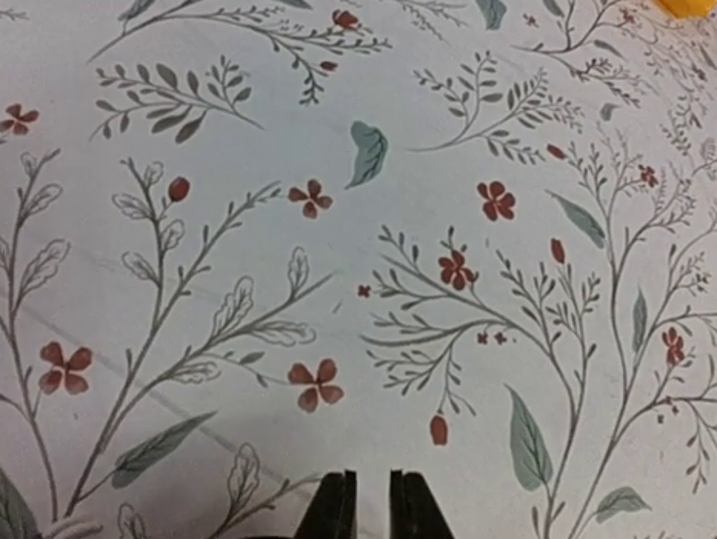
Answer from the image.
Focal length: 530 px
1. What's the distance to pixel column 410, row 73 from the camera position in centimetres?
19.2
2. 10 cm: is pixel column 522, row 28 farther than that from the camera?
yes
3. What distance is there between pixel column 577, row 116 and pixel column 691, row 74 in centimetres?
18.0
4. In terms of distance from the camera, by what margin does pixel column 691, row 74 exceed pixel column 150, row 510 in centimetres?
20.5
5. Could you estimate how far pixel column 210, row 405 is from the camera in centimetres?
12.0
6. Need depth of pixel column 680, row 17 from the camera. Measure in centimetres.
35.9
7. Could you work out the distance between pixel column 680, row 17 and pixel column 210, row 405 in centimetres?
46.6
